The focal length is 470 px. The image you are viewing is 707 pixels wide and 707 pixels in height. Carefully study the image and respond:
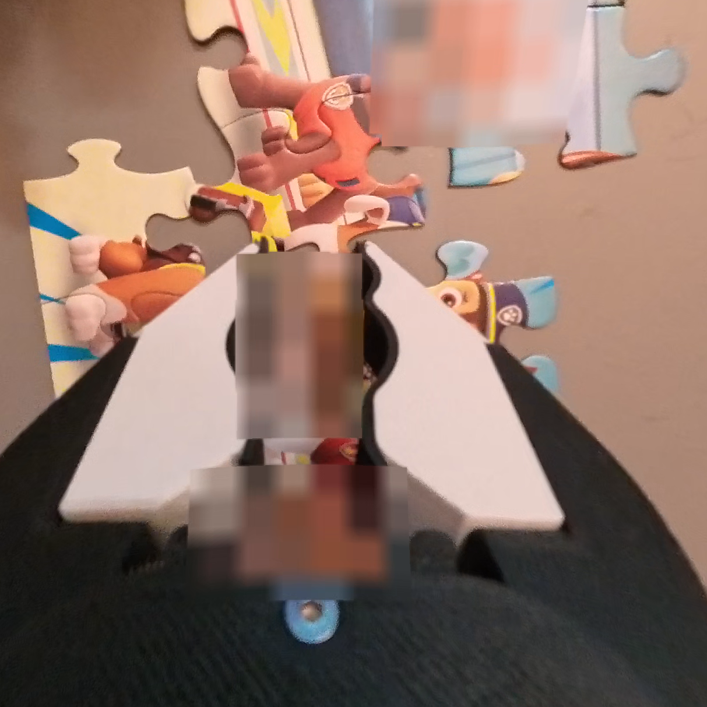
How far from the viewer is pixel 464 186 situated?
14.8cm

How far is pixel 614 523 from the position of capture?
70mm

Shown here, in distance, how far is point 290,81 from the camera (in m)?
0.138

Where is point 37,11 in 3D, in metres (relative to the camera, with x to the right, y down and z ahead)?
(-0.104, -0.112, 0.129)

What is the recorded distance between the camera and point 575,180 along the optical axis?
0.488ft

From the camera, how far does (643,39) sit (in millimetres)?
137

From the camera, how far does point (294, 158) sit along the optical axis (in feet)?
0.474

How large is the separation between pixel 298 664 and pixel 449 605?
0.017 meters

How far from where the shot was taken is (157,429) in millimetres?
75

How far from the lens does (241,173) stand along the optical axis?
0.146 meters

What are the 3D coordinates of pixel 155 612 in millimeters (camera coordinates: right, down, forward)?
(-21, 27, 52)

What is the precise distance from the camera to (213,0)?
0.130 m

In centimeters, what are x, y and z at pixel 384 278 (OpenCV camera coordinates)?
(0.7, -1.9, 11.3)
